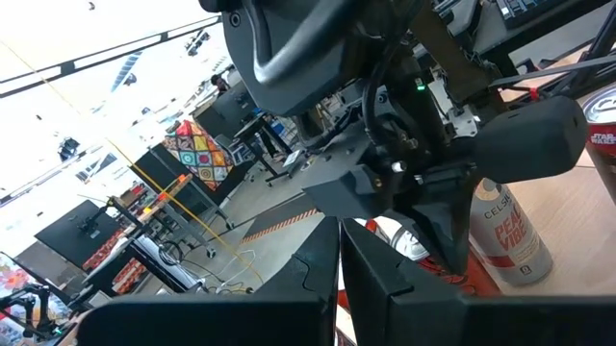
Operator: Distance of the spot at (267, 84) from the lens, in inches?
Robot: 5.7 in
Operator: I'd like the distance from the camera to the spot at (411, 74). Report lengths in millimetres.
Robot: 194 mm
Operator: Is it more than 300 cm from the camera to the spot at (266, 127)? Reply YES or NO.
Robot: YES
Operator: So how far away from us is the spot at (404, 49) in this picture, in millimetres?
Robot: 195 mm
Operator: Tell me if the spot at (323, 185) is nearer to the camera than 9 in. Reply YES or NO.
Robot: YES
